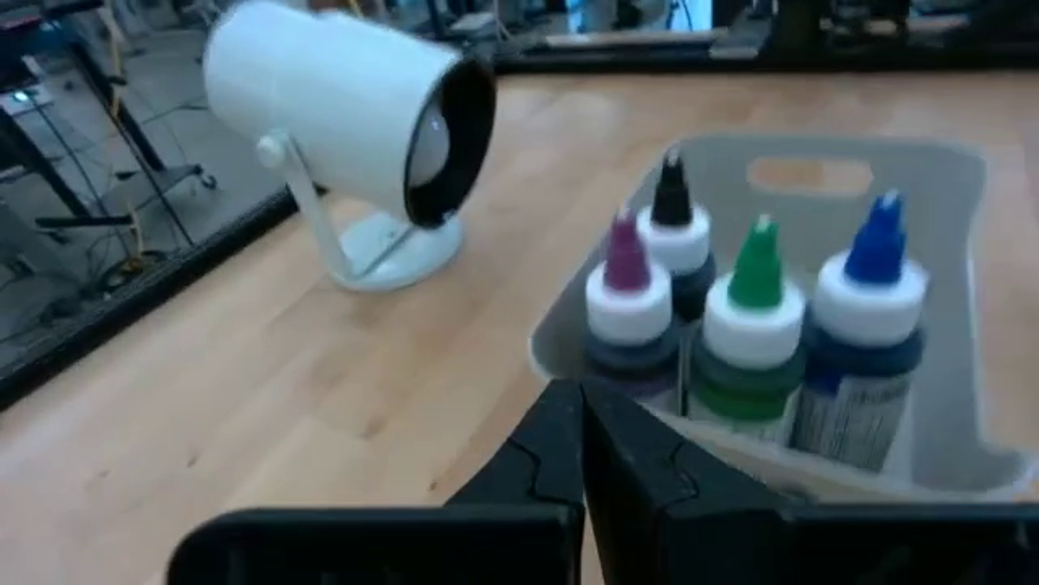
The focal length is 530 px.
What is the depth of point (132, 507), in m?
0.258
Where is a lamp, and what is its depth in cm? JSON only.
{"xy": [359, 104], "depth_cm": 28.1}
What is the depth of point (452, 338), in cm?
31.7
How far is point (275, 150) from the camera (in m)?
0.294
